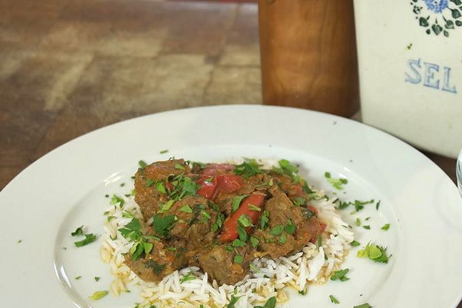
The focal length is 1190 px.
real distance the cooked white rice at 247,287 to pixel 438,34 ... 7.8 inches.
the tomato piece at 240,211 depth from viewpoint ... 27.1 inches.
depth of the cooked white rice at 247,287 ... 26.4 inches.
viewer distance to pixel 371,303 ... 25.8 inches.
